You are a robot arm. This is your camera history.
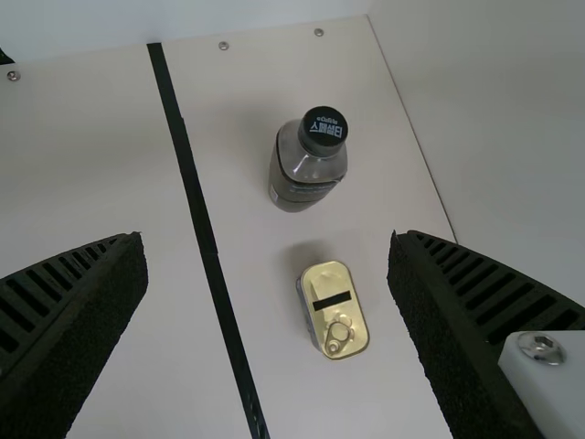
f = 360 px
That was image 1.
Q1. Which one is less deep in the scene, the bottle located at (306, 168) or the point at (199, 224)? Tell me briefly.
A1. The bottle located at (306, 168), by the look of it.

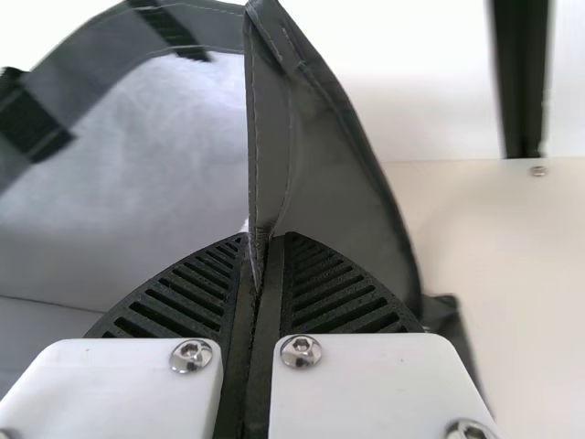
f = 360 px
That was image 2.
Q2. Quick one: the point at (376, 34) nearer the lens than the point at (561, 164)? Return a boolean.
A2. true

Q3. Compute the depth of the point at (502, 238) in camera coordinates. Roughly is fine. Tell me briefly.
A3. Its depth is about 16 in.

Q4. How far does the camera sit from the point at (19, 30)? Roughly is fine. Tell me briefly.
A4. 20 in from the camera.

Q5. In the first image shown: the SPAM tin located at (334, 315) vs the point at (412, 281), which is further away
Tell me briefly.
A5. The SPAM tin located at (334, 315), by depth.

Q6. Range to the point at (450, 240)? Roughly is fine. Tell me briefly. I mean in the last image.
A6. Around 17 in.

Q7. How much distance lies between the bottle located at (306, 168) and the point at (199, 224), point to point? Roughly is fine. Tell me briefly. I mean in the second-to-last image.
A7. They're about 7 in apart.

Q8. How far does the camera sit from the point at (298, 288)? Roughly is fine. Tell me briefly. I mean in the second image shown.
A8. I'd say 4 in.

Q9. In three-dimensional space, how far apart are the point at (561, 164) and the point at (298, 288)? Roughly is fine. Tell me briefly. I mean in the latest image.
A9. Estimated: 17 in.

